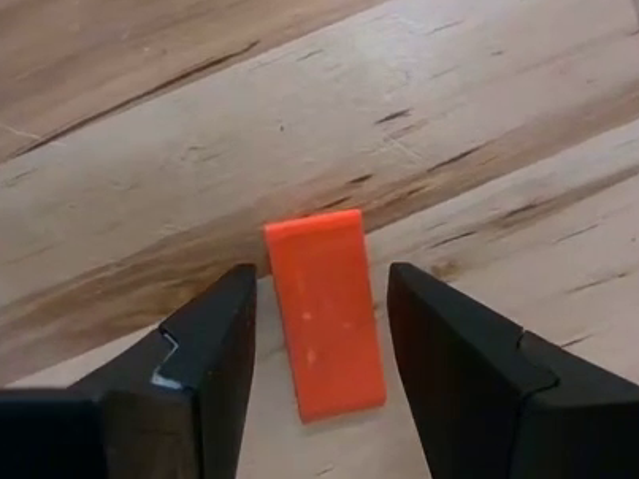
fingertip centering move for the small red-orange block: left by 1 mm, down by 7 mm
